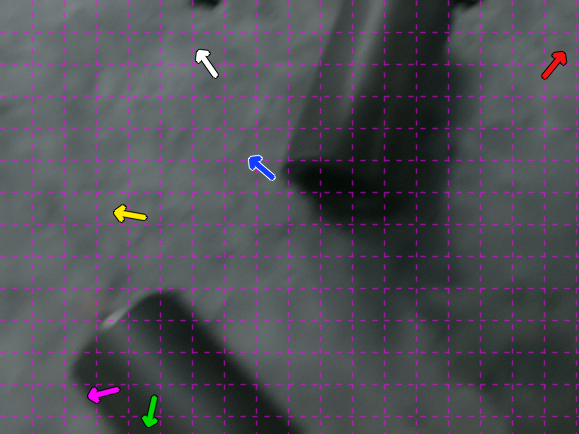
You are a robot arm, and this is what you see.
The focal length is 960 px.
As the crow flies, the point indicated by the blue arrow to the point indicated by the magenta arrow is 4 cm.
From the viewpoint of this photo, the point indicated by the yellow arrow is 15 cm away.
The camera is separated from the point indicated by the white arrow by 16 cm.
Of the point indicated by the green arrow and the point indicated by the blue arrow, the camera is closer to the point indicated by the green arrow.
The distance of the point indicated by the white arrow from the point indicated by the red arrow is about 6 cm.
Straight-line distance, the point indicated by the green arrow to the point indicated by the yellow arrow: 4 cm.
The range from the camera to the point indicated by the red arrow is 15 cm.
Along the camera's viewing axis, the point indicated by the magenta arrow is 13 cm out.
